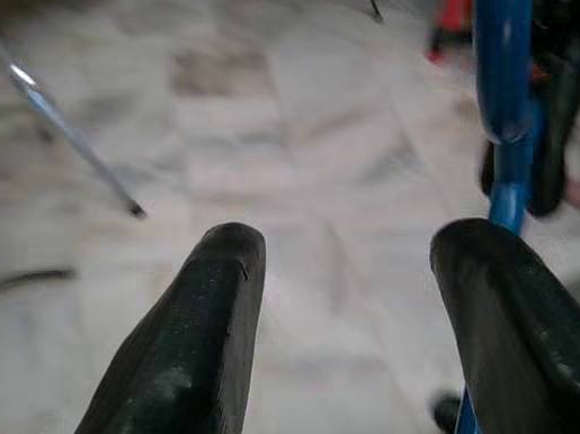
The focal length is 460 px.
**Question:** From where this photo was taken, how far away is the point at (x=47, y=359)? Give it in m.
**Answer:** 0.935m or so.

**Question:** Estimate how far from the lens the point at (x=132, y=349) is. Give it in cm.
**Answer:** 6.2cm.

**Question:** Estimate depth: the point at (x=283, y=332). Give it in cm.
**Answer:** 91.3cm, roughly.

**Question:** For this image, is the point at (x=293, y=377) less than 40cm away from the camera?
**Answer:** nope

